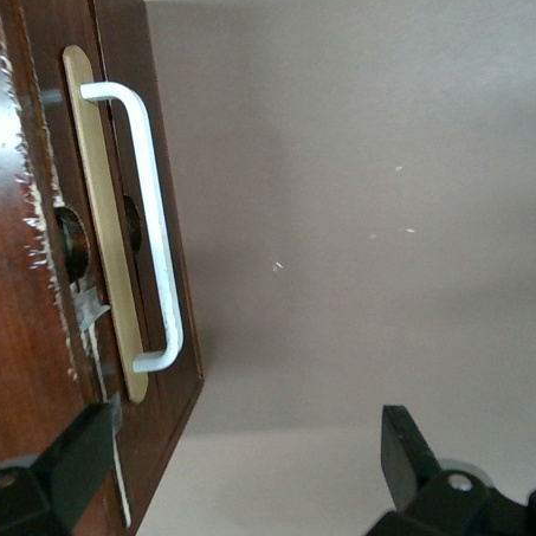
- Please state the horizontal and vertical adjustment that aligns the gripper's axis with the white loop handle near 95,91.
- left by 8.7 cm, up by 14.4 cm
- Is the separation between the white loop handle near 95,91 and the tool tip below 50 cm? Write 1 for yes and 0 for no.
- 1
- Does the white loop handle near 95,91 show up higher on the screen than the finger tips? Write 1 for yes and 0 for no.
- 1
